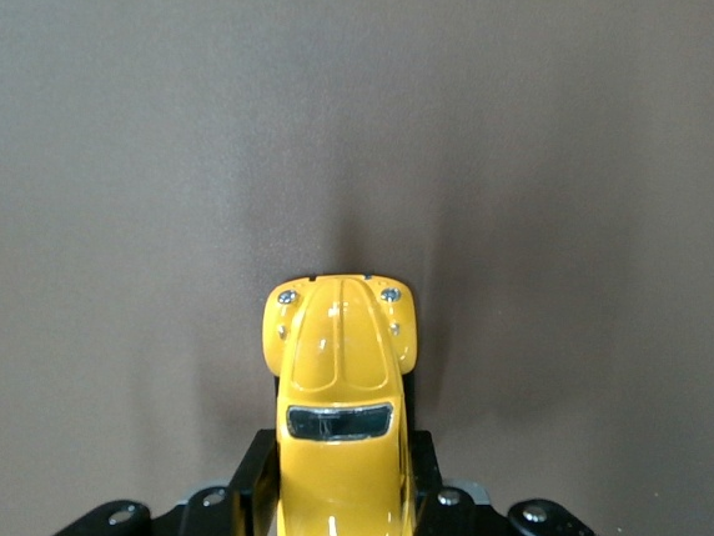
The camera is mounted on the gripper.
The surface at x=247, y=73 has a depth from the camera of 0.16 m.
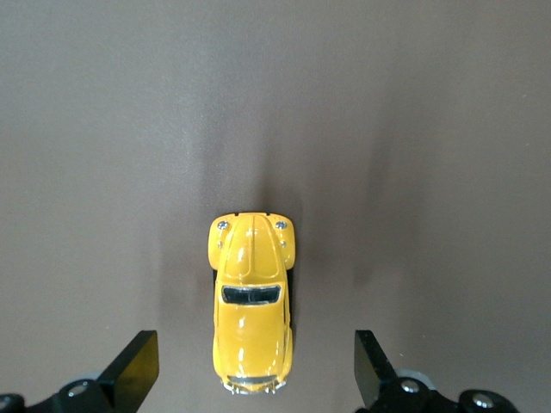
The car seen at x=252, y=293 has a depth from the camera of 0.17 m.
